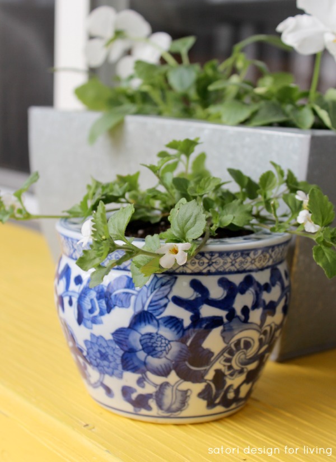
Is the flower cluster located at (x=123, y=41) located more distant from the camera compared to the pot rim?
yes
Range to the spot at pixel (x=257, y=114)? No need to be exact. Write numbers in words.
sixty-four centimetres
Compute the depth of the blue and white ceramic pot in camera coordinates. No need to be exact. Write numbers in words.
fifty centimetres
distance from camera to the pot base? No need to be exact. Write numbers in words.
fifty-three centimetres
